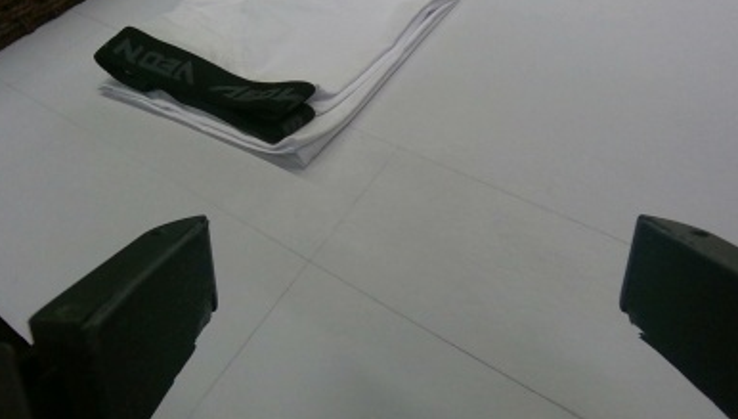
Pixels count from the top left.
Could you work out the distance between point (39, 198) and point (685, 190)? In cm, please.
They're about 38.5 cm apart.
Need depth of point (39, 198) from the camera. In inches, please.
10.3 in.
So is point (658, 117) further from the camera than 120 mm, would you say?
Yes.
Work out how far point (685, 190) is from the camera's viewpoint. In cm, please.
Maybe 22.7 cm.
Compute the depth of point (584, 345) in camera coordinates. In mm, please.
Maybe 187 mm.
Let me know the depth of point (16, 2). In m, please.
The depth is 0.354 m.
